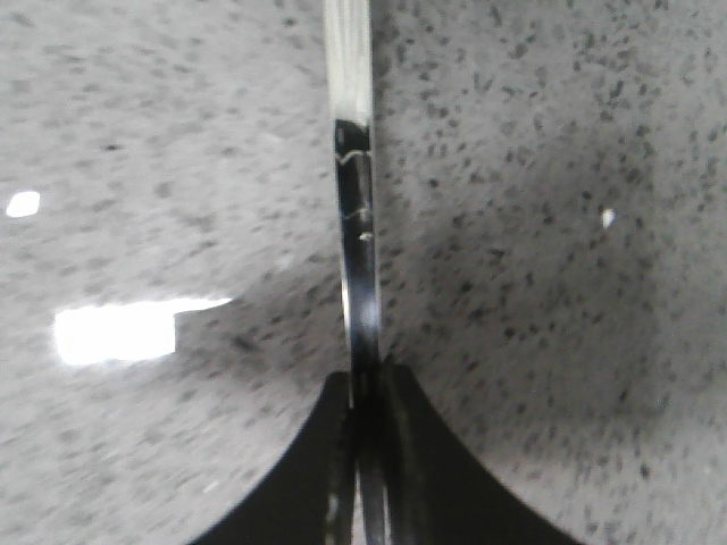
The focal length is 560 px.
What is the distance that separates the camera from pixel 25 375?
0.437 feet

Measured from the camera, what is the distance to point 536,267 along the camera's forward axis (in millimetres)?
125

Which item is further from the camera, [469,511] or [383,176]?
[383,176]

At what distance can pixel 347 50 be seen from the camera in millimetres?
115

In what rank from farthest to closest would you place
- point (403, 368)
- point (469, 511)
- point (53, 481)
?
point (53, 481)
point (403, 368)
point (469, 511)

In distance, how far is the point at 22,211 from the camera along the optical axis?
126 mm

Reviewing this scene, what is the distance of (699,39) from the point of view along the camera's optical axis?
115 mm

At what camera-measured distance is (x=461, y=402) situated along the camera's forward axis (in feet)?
0.432

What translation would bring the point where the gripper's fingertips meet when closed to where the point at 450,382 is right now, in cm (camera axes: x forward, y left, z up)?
(1.4, -1.8, 0.3)

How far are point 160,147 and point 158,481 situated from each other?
0.080 m

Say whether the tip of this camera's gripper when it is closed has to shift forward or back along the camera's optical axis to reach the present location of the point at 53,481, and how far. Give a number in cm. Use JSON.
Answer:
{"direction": "forward", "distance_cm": 2.2}

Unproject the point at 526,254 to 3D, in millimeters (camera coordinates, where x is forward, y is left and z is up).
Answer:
(125, -37, 1)

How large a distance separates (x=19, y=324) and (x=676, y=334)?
0.493 feet

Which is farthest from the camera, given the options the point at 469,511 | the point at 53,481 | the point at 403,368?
the point at 53,481

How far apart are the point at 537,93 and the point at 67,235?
0.107 m

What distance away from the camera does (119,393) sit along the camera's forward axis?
133mm

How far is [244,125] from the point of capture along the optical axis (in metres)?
0.121

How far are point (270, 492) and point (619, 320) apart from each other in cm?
9.0

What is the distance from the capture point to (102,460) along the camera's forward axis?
13.7cm

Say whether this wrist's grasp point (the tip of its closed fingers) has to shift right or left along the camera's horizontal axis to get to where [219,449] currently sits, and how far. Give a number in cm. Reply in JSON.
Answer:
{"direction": "left", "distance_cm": 3.7}

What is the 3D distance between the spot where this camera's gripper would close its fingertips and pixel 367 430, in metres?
0.004

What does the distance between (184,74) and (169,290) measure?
47 millimetres

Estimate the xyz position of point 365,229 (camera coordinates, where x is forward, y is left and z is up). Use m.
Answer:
(0.116, -0.001, 0.006)

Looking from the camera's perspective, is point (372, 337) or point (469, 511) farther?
point (372, 337)

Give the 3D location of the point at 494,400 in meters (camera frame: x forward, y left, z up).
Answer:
(0.131, -0.032, -0.033)

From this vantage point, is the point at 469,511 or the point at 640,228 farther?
the point at 640,228
